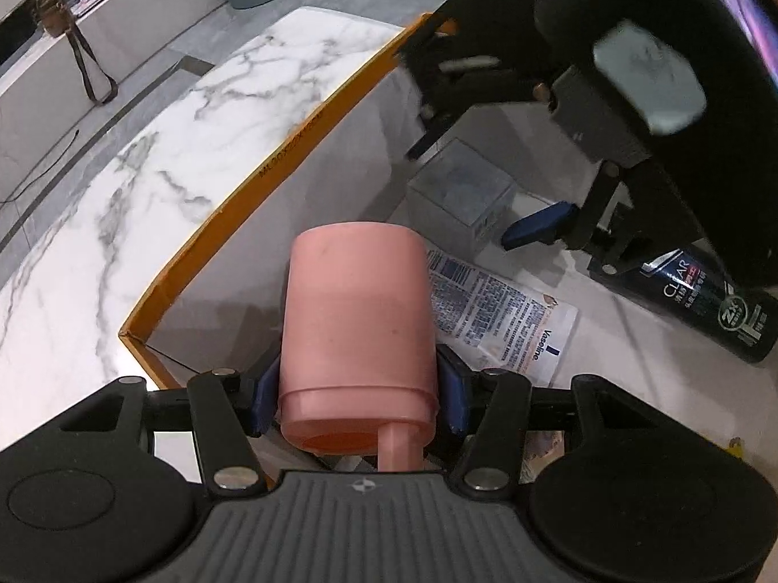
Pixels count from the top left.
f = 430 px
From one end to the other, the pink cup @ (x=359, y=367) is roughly 75 millimetres.
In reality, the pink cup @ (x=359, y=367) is 46 millimetres wide.
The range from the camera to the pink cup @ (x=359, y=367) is 117 millimetres.
